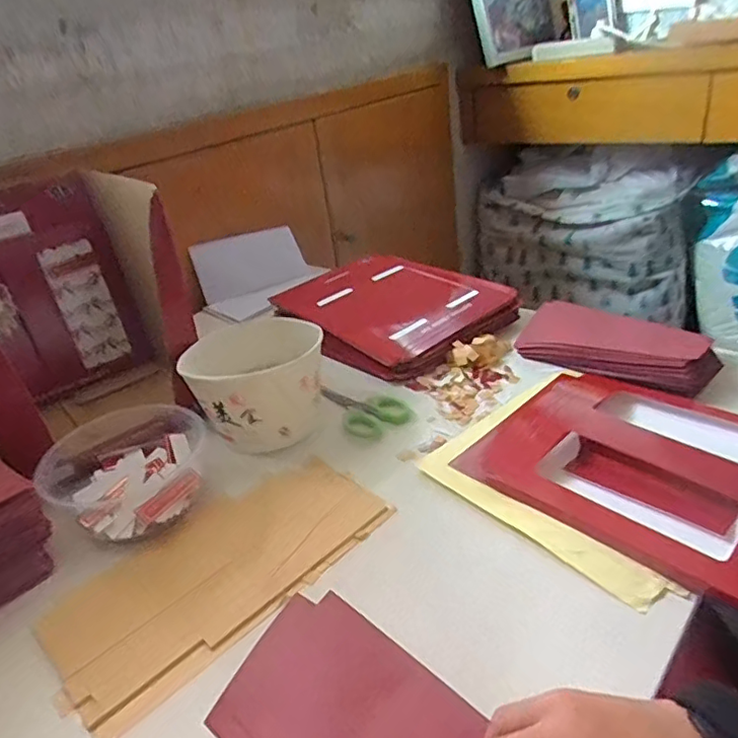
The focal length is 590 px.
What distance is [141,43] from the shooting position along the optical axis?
806mm

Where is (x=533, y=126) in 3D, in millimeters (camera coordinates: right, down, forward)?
(382, -563, 1367)

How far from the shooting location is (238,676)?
370 mm

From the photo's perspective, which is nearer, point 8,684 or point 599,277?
point 8,684

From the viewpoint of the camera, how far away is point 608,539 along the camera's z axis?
1.395 feet

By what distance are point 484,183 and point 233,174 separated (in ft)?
2.306

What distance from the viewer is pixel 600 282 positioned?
1374 millimetres

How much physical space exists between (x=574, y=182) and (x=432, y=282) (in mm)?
766

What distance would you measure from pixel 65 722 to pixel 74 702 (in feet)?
0.039

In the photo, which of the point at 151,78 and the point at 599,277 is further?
the point at 599,277

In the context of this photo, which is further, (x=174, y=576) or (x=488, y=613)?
(x=174, y=576)

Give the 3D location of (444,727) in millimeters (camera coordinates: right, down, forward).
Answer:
(41, 196, 322)

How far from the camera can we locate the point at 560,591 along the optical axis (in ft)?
1.332

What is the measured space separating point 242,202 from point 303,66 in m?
0.278

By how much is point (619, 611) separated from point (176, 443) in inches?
15.09

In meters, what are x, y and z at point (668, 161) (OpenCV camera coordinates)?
(0.639, -0.442, 1.257)

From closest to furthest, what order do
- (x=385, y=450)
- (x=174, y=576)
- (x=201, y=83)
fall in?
(x=174, y=576) → (x=385, y=450) → (x=201, y=83)

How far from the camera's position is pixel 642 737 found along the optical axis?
27.0 cm

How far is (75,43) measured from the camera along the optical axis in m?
0.741

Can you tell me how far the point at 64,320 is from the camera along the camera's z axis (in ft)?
2.279

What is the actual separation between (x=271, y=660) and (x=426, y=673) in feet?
0.319

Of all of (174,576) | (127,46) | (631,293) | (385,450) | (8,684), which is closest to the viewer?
(8,684)

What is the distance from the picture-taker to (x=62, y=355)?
27.43 inches
